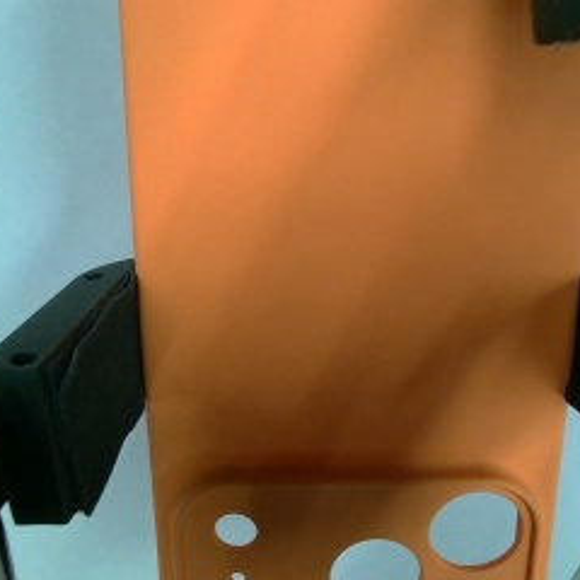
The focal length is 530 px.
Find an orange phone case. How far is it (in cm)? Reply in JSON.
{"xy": [361, 134], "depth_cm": 7.5}
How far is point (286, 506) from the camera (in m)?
0.086
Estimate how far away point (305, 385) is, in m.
0.083
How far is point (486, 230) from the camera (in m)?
0.079
